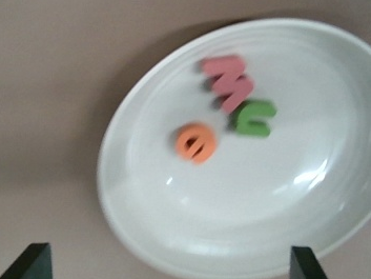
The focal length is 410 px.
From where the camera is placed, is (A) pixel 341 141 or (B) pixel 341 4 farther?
(A) pixel 341 141

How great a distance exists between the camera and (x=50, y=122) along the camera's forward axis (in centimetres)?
24.9

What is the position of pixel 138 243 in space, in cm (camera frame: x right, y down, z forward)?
(-3.1, 6.9, 28.1)

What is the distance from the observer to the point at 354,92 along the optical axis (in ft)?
0.83

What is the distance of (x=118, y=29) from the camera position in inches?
8.81

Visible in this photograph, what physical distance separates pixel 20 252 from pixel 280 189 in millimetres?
191

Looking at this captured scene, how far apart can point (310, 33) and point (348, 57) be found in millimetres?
31

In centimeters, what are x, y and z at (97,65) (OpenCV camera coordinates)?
(-5.1, -4.3, 23.4)

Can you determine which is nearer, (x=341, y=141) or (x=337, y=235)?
(x=341, y=141)

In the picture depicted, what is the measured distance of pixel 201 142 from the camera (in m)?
0.26

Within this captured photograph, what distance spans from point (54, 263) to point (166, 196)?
4.09 inches

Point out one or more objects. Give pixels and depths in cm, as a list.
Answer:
- beige plate [325,200]: 30.1 cm

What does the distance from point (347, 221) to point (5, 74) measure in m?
0.25

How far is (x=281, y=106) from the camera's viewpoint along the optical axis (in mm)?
257

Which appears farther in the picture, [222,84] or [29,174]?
[29,174]

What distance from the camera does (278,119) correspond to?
263 millimetres

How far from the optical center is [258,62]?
23.7cm

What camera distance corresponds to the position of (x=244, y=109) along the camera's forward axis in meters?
0.25
